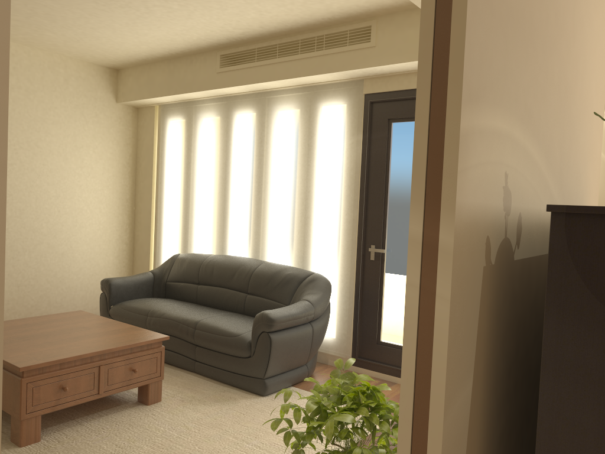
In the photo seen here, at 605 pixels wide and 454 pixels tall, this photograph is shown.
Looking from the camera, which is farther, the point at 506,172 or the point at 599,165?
the point at 599,165

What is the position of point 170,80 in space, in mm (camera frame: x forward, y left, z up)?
(5752, 1450, 1605)

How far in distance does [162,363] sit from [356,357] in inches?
69.0

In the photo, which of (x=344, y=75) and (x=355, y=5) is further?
(x=344, y=75)

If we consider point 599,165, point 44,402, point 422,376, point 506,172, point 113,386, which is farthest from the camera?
point 113,386

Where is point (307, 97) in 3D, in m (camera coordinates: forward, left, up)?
(4.97, -0.05, 1.22)

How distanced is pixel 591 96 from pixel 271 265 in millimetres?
3120

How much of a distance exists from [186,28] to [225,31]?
349 mm

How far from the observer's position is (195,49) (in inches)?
211

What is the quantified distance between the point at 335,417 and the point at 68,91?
555 cm

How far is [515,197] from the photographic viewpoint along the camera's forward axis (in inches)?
60.1

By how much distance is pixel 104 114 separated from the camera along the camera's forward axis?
626 cm

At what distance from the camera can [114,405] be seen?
3676mm

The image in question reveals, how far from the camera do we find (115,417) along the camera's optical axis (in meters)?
3.48

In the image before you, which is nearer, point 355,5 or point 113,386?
point 113,386

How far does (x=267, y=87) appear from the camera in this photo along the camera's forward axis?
5139 millimetres

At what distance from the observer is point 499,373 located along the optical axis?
1.51 meters

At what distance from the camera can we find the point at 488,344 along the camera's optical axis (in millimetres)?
1409

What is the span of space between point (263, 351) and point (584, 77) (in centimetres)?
277

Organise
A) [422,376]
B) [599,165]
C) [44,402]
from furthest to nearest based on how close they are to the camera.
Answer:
[44,402], [599,165], [422,376]

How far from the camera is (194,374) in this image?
441 cm

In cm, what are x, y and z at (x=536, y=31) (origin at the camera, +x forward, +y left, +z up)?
(159, -71, 60)

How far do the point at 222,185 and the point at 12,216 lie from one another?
2.21m
